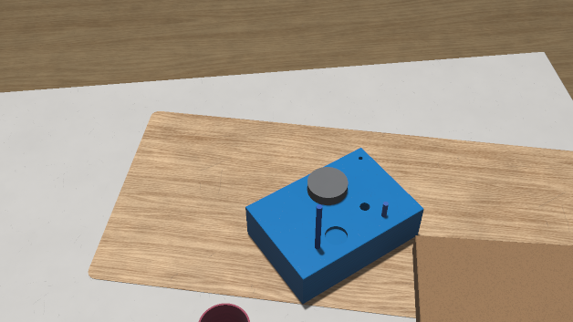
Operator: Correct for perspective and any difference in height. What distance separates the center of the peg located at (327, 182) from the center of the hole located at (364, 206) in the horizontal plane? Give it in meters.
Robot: 0.044
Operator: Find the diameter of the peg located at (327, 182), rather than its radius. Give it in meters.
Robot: 0.042
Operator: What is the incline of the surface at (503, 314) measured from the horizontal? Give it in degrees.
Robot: 0
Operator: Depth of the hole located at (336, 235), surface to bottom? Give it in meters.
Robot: 0.005
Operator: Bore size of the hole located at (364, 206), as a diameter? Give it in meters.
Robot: 0.010
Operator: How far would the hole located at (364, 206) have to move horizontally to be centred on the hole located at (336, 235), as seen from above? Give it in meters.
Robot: 0.047
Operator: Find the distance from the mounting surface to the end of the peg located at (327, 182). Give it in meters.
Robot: 0.012
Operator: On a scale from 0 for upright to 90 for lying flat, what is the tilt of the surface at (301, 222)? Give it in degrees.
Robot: 90
